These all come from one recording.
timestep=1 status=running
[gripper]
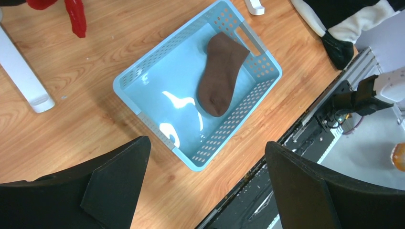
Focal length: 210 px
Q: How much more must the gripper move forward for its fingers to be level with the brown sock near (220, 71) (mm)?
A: 294 mm.
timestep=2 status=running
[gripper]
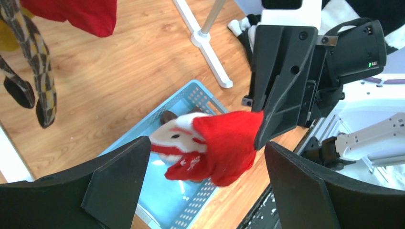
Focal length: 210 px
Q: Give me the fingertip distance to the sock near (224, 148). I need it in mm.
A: 15 mm.
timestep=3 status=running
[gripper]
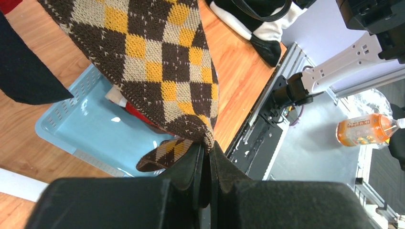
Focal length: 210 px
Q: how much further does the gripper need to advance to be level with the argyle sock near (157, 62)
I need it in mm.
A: 8 mm.
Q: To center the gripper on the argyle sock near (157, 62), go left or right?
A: Left.
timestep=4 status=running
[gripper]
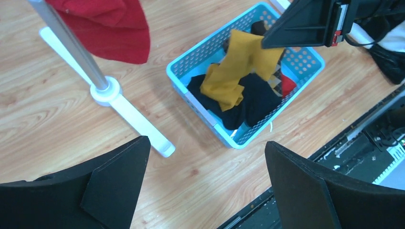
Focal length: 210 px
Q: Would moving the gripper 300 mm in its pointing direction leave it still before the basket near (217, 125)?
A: Nope.
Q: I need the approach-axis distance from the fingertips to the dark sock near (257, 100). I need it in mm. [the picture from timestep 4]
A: 218 mm.
